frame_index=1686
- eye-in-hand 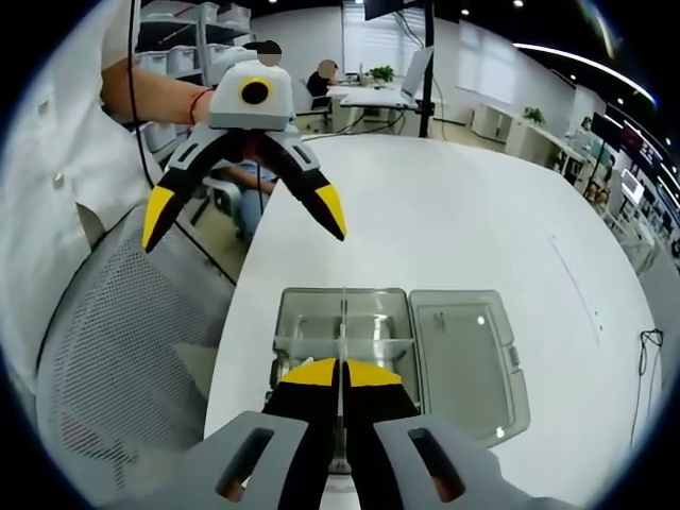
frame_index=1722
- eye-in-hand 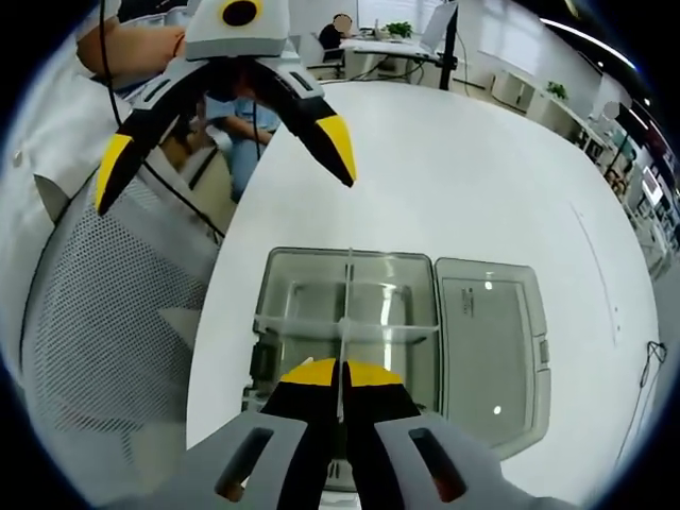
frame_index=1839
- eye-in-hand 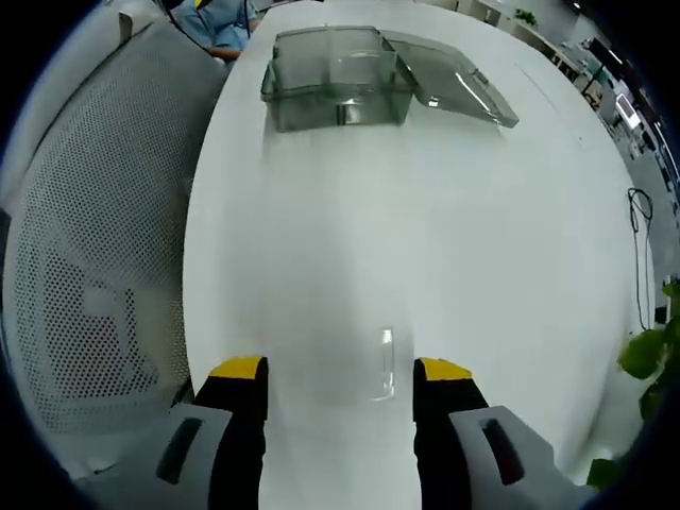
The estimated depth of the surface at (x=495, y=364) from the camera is 121 mm.
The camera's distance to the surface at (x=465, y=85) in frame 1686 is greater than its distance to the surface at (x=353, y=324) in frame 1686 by 2814 mm.
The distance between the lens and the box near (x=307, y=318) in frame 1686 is 233 mm.
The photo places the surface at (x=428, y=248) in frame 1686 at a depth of 302 mm.
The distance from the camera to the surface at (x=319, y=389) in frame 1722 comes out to 78 mm.
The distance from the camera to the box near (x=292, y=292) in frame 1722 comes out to 187 mm.
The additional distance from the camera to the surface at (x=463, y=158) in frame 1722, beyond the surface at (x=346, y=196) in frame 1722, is 43 mm.
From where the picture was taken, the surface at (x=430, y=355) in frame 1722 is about 131 mm away.
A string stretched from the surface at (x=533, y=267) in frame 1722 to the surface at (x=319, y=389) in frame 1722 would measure 263 mm.
